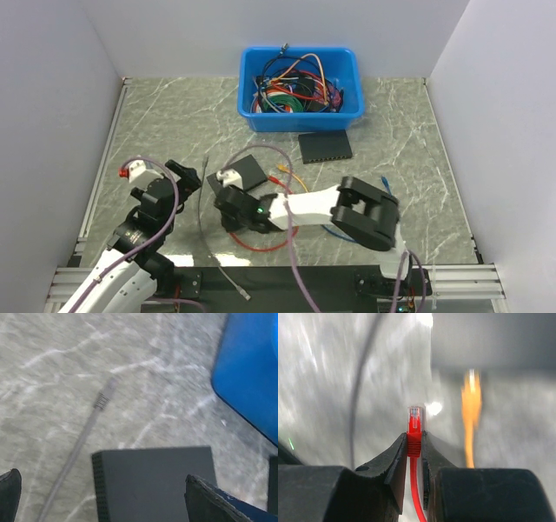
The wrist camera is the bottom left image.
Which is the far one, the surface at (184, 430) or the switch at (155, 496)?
the surface at (184, 430)
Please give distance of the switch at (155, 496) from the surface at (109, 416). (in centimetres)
about 10.2 centimetres
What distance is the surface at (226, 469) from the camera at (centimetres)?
about 41.7 centimetres
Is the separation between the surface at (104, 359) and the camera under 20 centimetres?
no
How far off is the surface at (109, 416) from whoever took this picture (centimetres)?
about 32.5 centimetres
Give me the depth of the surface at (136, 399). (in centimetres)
about 35.4 centimetres
